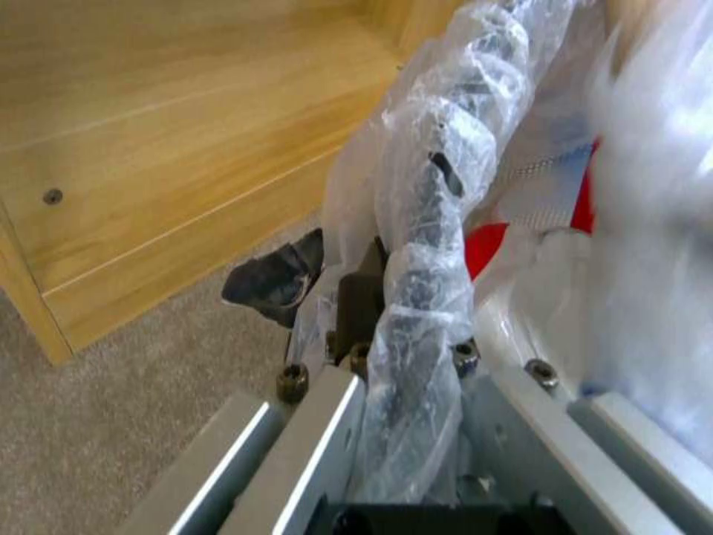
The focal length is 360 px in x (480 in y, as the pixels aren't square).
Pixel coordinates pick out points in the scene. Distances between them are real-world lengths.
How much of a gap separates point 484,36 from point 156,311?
382 millimetres

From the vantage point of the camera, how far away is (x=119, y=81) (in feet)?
1.295

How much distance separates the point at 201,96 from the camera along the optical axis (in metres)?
0.423

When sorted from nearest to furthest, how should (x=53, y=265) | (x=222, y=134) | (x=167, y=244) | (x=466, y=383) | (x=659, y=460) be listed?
(x=659, y=460) → (x=466, y=383) → (x=53, y=265) → (x=167, y=244) → (x=222, y=134)

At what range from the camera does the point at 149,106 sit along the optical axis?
1.288 ft

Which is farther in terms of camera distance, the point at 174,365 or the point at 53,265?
the point at 174,365

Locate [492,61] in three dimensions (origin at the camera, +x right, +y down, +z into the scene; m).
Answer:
(0.046, -0.053, 0.122)

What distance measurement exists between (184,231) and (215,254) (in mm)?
61

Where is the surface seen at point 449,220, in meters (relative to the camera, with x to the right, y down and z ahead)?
(0.027, -0.011, 0.105)

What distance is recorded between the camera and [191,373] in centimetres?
37.6

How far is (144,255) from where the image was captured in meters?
0.333

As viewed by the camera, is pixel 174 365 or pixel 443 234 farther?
pixel 174 365

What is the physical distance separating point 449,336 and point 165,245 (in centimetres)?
32.3

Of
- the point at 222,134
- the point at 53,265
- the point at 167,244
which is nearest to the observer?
the point at 53,265

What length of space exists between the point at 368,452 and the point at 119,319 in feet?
1.192

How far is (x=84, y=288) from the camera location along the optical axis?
1.005 ft

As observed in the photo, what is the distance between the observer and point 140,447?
0.335 m

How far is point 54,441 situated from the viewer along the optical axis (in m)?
0.317

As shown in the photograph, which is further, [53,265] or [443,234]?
[53,265]

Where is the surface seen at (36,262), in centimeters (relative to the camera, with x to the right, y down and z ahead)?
(-25.4, -0.4, 28.6)

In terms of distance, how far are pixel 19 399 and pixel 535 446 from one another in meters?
0.423

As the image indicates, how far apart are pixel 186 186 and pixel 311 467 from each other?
13.78 inches

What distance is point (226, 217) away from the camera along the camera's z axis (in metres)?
0.384
